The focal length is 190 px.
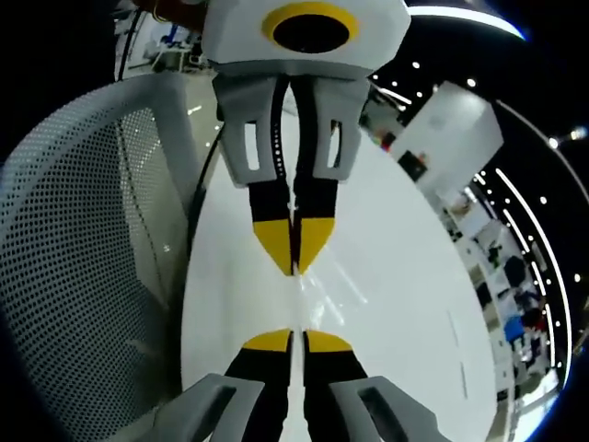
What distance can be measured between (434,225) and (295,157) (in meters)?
0.79

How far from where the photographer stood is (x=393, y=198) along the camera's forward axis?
62.4cm

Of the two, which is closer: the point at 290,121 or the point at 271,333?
the point at 271,333

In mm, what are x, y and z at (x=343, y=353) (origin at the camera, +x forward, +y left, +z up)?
(77, -23, -56)

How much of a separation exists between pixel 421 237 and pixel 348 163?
0.60 m

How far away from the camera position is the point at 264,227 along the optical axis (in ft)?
0.40

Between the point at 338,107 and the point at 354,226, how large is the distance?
0.30 meters

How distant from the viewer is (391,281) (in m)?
0.32

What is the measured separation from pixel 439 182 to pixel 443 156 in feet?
1.17

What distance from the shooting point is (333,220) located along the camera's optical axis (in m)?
0.12

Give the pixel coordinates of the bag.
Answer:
(295, 287)

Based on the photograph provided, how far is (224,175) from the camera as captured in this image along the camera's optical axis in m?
0.28

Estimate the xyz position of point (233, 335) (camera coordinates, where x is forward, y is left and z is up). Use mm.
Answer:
(154, 56, -92)

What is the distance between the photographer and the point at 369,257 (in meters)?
0.33

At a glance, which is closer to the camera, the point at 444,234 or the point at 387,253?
the point at 387,253

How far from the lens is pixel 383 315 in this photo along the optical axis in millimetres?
257

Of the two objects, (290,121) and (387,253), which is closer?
(387,253)

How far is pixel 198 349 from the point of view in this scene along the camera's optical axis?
130 millimetres
